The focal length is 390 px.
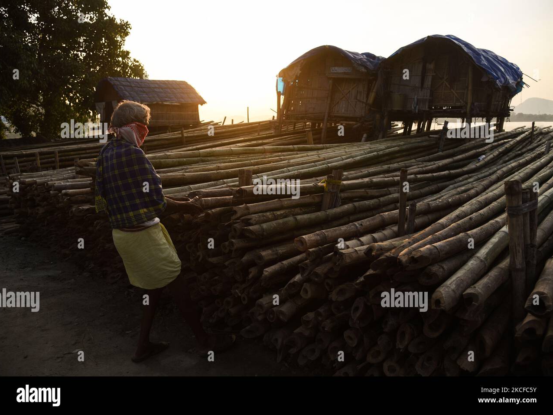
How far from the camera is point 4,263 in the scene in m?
7.10

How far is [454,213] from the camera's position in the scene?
4.77 metres

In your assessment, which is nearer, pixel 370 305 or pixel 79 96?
pixel 370 305

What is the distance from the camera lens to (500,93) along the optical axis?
14.6m

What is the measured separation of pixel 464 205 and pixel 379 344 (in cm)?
258

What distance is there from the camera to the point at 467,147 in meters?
9.89

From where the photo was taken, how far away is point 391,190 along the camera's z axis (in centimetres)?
614

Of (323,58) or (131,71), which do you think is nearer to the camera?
(323,58)

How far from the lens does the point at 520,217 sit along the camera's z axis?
3.21 metres

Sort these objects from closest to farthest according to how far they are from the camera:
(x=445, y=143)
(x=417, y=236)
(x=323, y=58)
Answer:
(x=417, y=236), (x=445, y=143), (x=323, y=58)

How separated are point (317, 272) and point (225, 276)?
4.42 feet

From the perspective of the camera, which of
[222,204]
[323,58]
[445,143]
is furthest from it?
[323,58]

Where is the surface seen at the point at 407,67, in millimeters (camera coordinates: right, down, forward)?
(4724, -5045, 14087)

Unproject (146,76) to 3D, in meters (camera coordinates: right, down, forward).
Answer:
(-8.02, -8.08, 24.14)

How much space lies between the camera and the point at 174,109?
1952cm

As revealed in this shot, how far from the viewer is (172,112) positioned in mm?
19421

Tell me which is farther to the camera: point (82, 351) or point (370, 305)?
point (82, 351)

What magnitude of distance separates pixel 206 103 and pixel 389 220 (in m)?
17.1

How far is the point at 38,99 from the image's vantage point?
64.2 feet

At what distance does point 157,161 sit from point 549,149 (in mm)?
9376

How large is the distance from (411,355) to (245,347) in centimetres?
184

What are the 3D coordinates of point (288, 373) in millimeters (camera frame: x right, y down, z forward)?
(119, 1659, 3906)

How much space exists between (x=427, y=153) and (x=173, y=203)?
7791 millimetres
